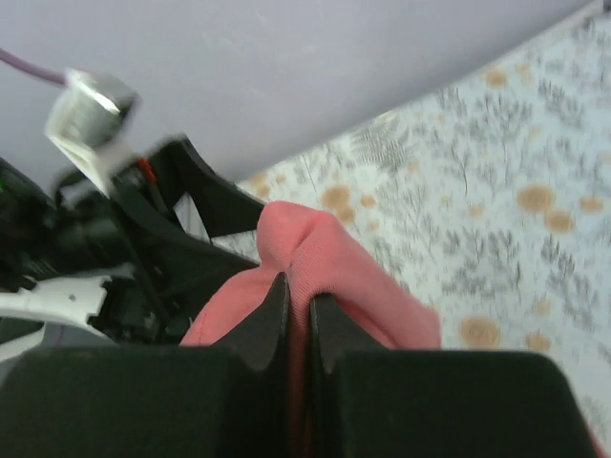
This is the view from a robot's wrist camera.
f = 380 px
[request] What's the range from the camera to the point at (389, 15) in metres? Number only.
[reply] 0.537
[request] i need the depth for the point at (17, 259)
Give it in metres. Number only.
[reply] 0.279
[request] From the camera, how far is the point at (346, 247) in metres? Number only.
[reply] 0.141
[request] Estimate the real-world distance between the point at (17, 259) and the point at (553, 276). Give it in metres. Number only.
[reply] 0.495
